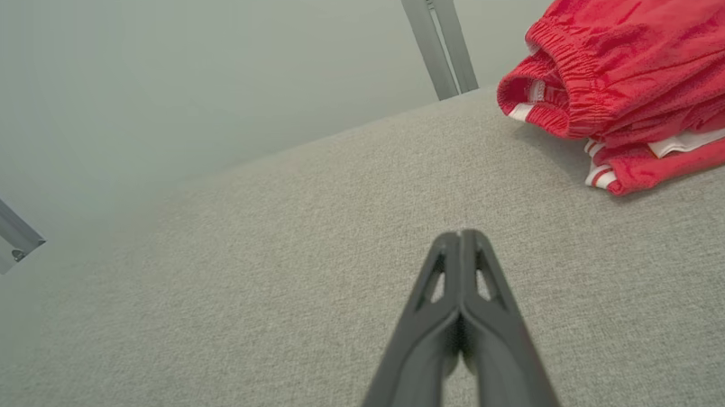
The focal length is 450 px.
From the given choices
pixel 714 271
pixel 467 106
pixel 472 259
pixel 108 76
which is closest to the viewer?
pixel 472 259

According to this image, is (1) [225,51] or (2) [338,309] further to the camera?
(1) [225,51]

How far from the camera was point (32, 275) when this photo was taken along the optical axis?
563 millimetres

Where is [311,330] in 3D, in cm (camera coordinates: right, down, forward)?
(-2.8, 7.4, 26.7)

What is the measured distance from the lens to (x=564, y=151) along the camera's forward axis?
0.953ft

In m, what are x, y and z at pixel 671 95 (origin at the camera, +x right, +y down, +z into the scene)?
(0.163, -0.058, 0.213)

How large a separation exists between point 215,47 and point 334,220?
56.2 cm

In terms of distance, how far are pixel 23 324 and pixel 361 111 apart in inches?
21.42

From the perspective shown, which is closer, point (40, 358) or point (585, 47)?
point (585, 47)

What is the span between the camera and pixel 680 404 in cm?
15.2

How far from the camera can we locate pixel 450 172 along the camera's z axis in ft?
1.085

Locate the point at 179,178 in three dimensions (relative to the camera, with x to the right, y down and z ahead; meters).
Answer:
(-0.355, -0.048, 0.962)

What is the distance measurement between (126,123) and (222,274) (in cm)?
66.9

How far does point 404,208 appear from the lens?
1.047 ft

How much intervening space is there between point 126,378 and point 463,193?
9.88 inches

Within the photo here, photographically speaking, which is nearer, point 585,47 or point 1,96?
point 585,47

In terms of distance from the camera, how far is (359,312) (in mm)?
261

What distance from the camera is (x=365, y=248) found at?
0.991 feet

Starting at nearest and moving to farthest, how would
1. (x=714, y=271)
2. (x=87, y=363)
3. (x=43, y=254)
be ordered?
(x=714, y=271), (x=87, y=363), (x=43, y=254)

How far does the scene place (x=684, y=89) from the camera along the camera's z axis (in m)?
0.211

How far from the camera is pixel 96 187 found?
3.317ft

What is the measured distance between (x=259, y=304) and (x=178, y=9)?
2.064 feet
